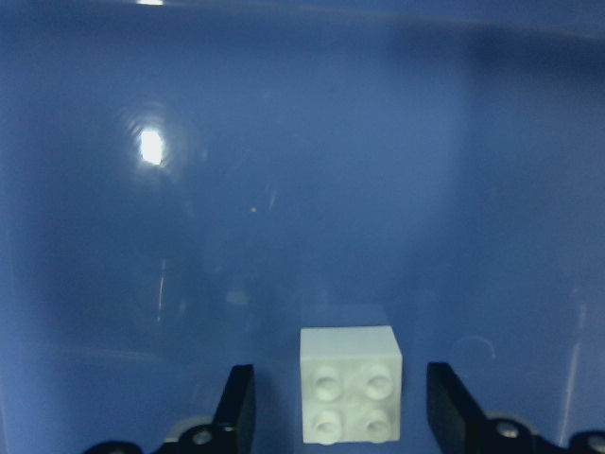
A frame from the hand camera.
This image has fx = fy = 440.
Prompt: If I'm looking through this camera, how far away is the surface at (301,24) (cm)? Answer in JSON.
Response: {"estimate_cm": 12.9}

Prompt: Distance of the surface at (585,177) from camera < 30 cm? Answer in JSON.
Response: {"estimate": true}

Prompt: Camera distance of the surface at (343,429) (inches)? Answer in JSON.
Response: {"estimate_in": 5.5}

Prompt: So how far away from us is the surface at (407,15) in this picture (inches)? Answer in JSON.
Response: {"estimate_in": 5.0}

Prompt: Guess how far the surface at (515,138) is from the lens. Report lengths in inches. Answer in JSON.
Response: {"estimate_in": 5.4}

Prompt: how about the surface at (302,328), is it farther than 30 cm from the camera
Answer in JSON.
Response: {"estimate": false}

